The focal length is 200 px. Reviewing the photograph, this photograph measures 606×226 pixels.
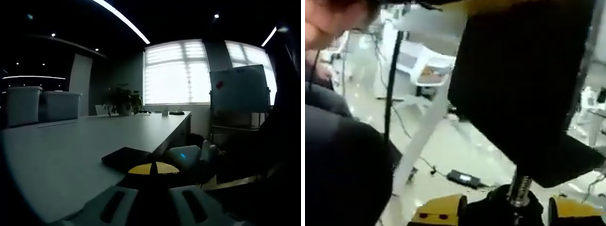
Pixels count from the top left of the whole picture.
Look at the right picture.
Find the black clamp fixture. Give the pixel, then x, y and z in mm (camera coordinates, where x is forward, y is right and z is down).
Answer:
(526, 62), at (37, 14, -10)

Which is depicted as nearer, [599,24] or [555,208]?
[599,24]

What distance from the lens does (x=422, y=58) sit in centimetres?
136.8

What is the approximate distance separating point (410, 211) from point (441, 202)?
82.1cm

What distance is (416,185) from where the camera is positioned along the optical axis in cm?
95.6

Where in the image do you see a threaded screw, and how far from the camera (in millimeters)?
(521,185), 70 millimeters

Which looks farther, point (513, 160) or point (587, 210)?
point (587, 210)

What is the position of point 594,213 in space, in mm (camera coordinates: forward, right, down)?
(64, 57, 47)

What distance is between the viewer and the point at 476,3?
44mm

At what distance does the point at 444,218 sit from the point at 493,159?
130.2 centimetres

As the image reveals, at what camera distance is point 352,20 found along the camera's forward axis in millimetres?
86

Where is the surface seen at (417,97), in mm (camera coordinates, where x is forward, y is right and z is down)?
(1727, -339, -126)

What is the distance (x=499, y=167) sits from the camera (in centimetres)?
123.9

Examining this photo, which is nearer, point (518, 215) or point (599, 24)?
point (599, 24)

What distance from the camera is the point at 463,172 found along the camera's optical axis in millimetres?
1130

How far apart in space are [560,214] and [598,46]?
7.5cm

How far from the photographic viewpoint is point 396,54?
0.881 m

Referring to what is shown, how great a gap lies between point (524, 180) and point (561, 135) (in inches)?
1.76

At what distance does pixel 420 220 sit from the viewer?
7.9 cm
